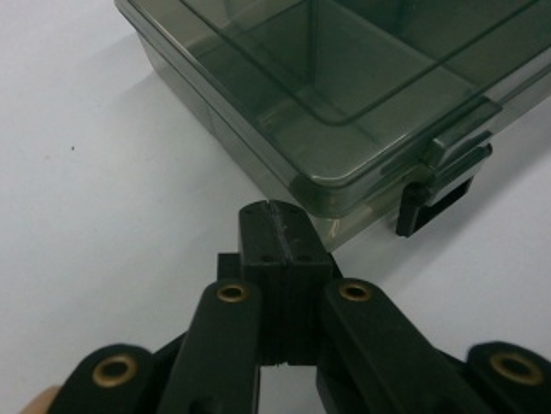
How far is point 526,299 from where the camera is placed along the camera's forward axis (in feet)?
0.378

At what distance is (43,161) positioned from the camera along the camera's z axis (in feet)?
0.504

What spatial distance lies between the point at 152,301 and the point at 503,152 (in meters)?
0.133

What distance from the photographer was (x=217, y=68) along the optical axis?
0.108 metres

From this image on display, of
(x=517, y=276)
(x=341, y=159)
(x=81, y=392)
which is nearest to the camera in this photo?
(x=81, y=392)

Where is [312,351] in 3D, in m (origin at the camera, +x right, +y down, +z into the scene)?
(0.007, 0.029, 0.077)

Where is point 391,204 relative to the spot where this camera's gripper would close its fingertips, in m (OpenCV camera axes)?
(0.037, -0.007, 0.009)

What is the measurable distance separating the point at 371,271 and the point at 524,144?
0.076 metres

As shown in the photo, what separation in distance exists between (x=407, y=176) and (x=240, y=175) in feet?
0.208

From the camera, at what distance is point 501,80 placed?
0.323ft

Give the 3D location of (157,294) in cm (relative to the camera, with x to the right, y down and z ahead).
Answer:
(-3.9, 2.9, 12.1)

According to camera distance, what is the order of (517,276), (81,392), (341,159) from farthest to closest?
(517,276) → (341,159) → (81,392)

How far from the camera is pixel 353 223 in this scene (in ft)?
0.360

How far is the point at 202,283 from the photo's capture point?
4.81 inches

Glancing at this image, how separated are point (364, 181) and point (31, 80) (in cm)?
18.4

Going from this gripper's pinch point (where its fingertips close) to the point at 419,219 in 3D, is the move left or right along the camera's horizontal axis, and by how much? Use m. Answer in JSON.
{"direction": "right", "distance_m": 0.044}

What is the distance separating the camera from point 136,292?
0.122 metres

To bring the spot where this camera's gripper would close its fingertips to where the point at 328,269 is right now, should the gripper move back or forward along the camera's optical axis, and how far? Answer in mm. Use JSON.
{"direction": "back", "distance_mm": 39}

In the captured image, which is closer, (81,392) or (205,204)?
(81,392)

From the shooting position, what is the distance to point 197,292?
0.121 metres

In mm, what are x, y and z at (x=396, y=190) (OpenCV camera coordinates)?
(35, -5, 111)

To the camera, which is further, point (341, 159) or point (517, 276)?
point (517, 276)

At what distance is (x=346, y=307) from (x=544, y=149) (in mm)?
118

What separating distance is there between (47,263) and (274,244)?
0.322ft

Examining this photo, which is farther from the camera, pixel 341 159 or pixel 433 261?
pixel 433 261

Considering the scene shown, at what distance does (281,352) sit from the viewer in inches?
3.01

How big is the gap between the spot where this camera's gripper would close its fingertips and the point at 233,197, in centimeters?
3.1
